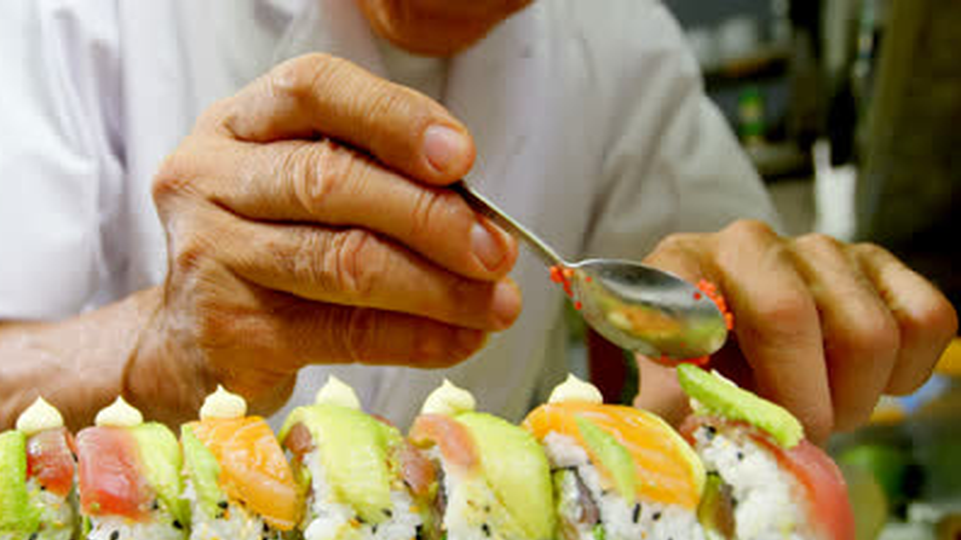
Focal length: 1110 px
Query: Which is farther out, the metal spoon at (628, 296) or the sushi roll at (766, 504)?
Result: the metal spoon
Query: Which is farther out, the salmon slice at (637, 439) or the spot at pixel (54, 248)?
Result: the spot at pixel (54, 248)
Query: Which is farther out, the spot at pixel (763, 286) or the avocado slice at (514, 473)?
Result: the spot at pixel (763, 286)
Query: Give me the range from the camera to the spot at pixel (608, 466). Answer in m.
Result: roughly 0.263 m
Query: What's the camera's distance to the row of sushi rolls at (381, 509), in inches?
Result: roughly 10.7 in
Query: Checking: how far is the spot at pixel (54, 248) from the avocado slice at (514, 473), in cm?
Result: roughly 28.6 cm
